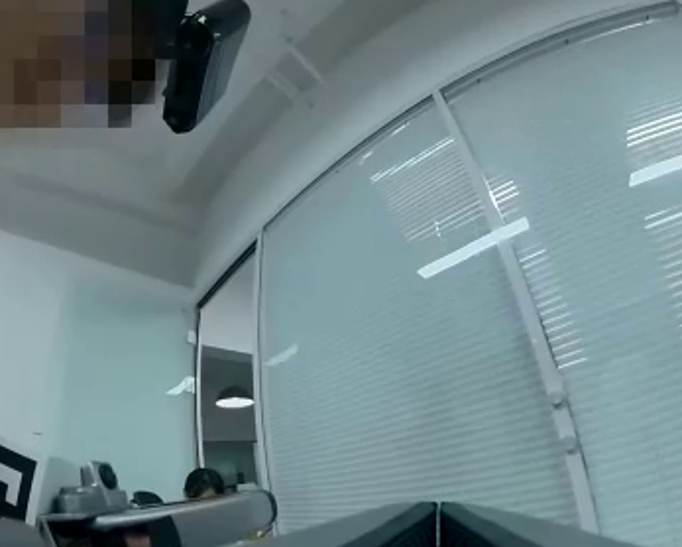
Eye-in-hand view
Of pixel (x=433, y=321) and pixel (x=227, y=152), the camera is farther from pixel (x=227, y=152).
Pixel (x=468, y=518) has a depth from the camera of 2.5 inches.
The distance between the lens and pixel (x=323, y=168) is 47.9 inches.
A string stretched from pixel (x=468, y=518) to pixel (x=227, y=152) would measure 94.1 inches.
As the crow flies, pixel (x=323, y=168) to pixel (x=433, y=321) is 31.5 inches.
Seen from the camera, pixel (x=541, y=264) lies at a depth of 21.4 inches.
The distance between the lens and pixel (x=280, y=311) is 45.3 inches.
